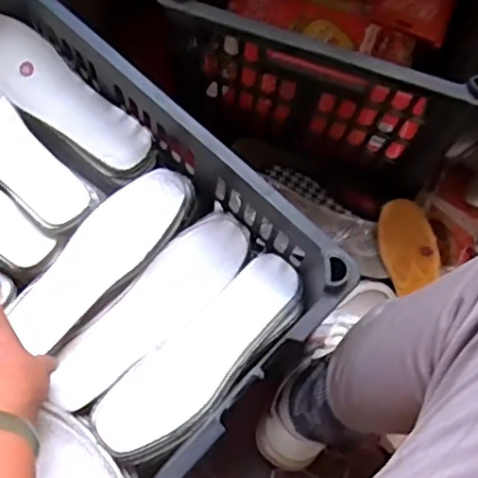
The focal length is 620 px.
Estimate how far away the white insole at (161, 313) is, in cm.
58.8
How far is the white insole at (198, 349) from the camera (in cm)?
56.4
